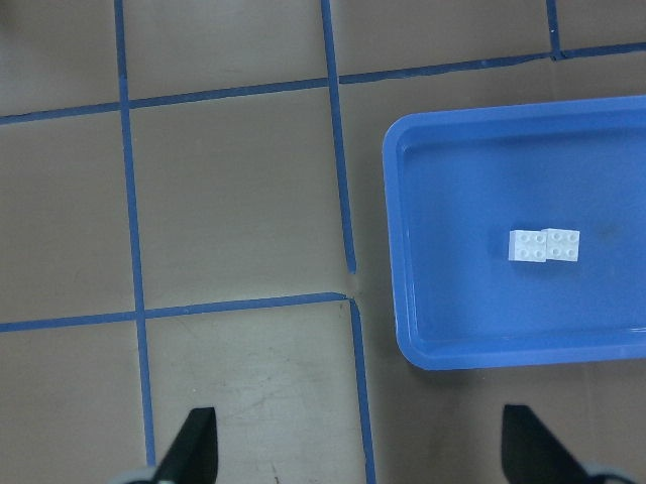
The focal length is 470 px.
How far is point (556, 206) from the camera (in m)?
0.51
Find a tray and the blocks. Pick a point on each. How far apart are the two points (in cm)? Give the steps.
Tray: at (454, 323), depth ≈ 50.6 cm
Blocks: at (545, 245), depth ≈ 48.5 cm
Difference in the image plane ≈ 12.3 cm
Depth difference = 50.6 - 48.5 = 2.1 cm
Straight-line distance = √(difference in the image plane² + depth difference²) = √(12.3² + 2.1²) = 12.5 cm
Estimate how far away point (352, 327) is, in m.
0.51
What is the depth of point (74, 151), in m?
0.54
